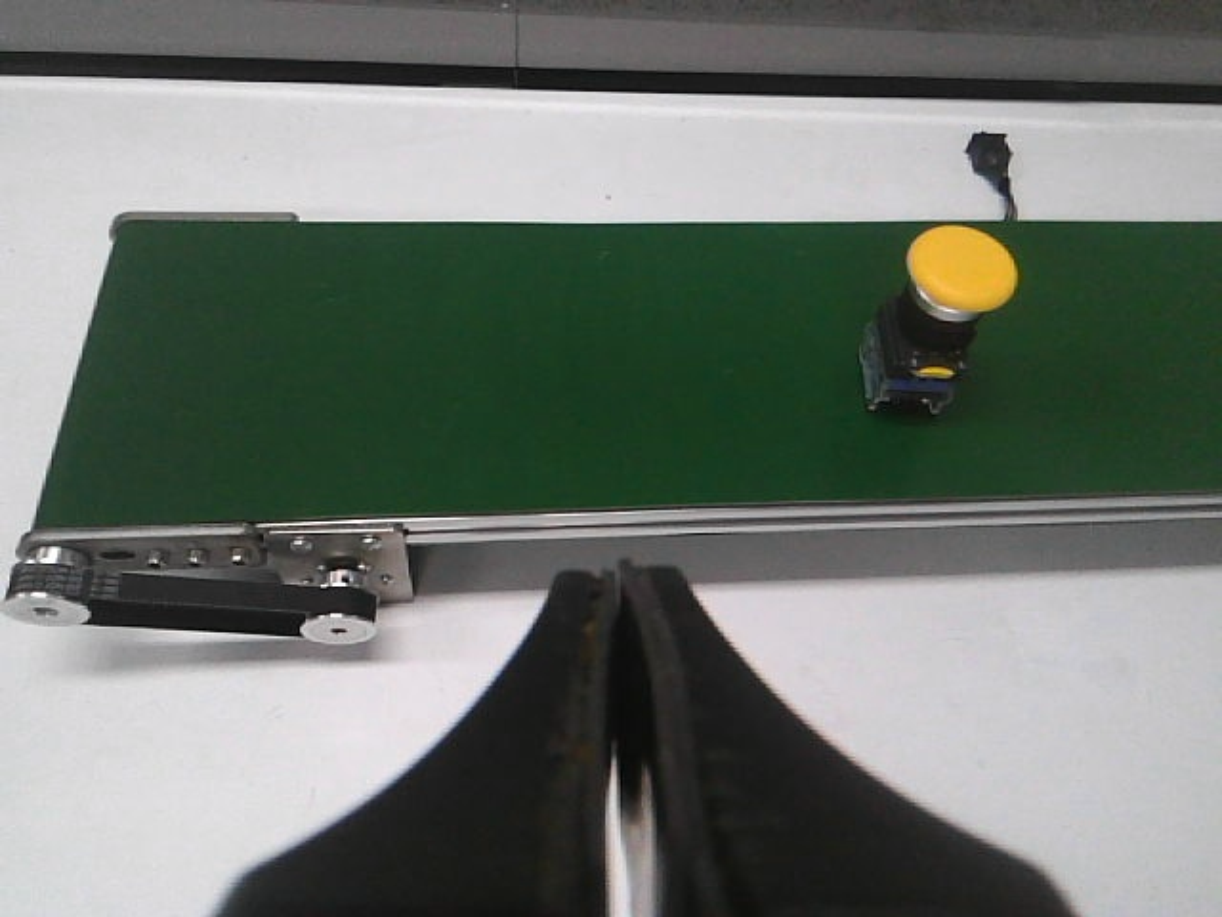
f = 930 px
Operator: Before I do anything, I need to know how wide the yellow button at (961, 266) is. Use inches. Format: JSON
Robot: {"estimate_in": 1.5}
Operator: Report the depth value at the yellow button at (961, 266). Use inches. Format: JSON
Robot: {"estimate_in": 13.1}
